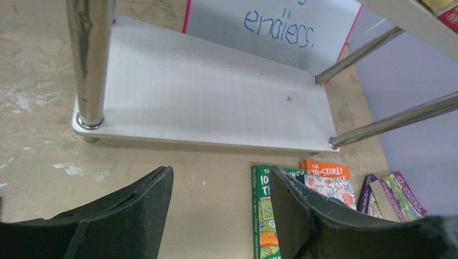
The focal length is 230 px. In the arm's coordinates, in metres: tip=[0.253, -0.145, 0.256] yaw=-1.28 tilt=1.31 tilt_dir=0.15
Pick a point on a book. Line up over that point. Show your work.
Book: at (327, 169)
Where the gripper would land: (145, 210)
Error right in the picture ≈ 0.378 m
Error up in the picture ≈ 0.108 m
Picture right, in the arm's axes = (cos(yaw), sin(yaw)) = (cos(-1.28), sin(-1.28)) = (0.287, -0.958)
Picture up, in the arm's axes = (-sin(yaw), cos(yaw)) = (0.958, 0.287)
Move = error right · picture right + error up · picture up = 0.378 · (0.287, -0.958) + 0.108 · (0.958, 0.287) = (0.212, -0.331) m
Target = tip + move = (0.253, -0.145) + (0.212, -0.331) = (0.465, -0.476) m
Distance to move = √(0.212² + (-0.331)²) = 0.393 m
Already lined up (within 0.02 m)? 0.393 ≥ 0.02, so no
